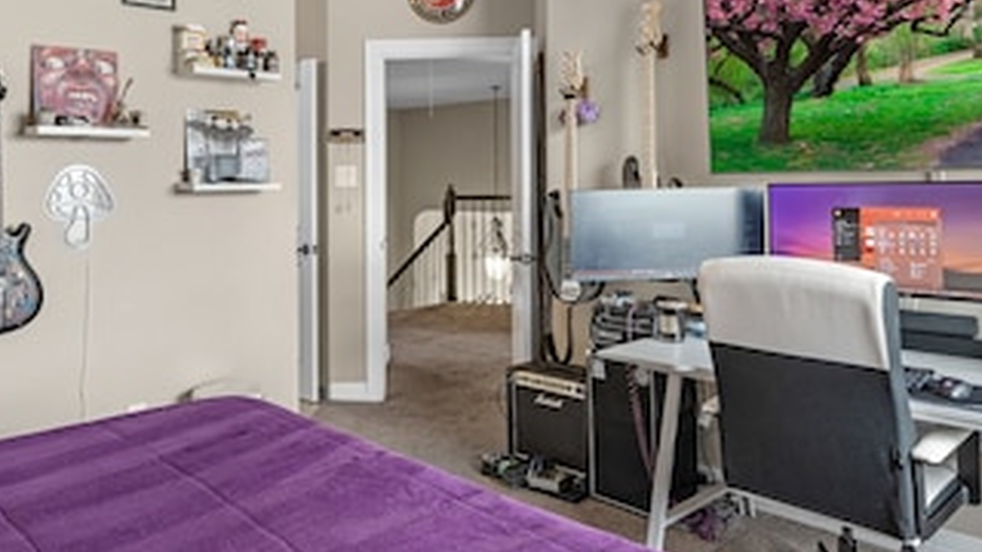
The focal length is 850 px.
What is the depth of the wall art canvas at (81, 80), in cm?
310.0
